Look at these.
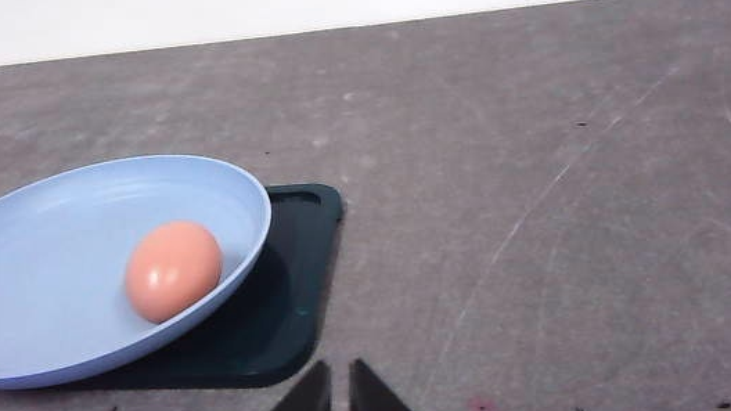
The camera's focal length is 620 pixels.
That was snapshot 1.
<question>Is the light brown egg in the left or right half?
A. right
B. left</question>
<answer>B. left</answer>
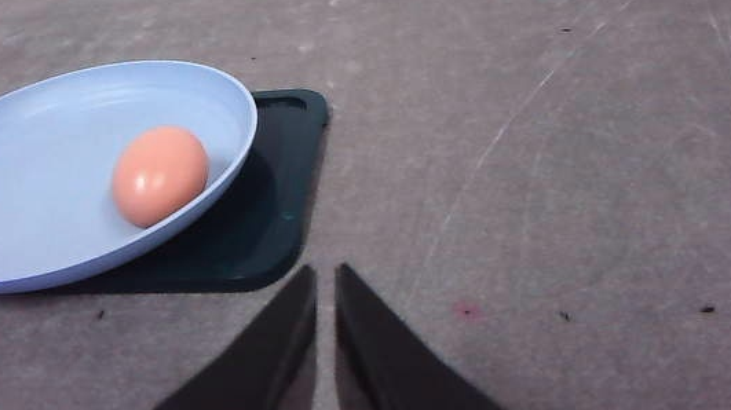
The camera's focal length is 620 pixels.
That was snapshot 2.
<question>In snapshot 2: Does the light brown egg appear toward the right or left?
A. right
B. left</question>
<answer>B. left</answer>
